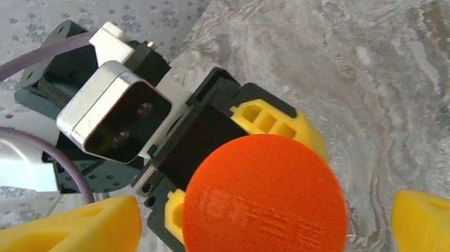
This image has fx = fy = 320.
What depth would a depth sensor at the camera report for the lid? In metres, please.
Answer:
It's about 0.09 m away.
